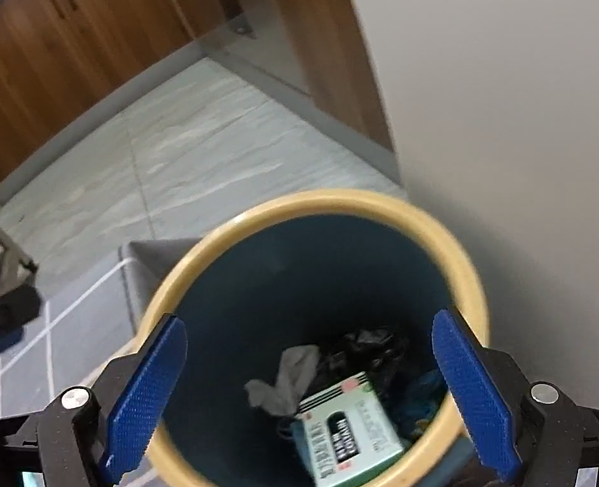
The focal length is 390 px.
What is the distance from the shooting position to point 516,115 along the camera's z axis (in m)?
0.16

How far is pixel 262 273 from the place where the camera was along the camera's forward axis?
36.3 centimetres

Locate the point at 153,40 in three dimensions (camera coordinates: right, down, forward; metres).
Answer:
(-0.629, -0.848, 1.419)

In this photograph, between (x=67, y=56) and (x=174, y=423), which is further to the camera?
(x=67, y=56)

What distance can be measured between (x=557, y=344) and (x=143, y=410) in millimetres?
286

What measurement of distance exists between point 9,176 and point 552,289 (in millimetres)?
1935

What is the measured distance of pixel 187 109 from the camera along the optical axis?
1.24 m

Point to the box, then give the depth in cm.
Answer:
(352, 432), 29.1 cm

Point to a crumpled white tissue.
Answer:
[285,381]

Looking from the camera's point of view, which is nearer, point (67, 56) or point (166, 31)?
point (67, 56)

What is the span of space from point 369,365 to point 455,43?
30.0cm

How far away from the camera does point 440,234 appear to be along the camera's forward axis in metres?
0.26

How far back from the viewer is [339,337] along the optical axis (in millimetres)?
416

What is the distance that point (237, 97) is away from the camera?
1147 millimetres

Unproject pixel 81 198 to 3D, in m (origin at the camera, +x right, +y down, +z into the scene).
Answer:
(-0.707, -0.133, 1.125)

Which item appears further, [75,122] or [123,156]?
[75,122]

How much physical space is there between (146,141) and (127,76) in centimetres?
50.2

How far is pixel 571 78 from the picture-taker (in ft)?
0.39

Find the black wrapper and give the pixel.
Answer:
(368, 346)

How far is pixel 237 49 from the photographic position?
1017mm
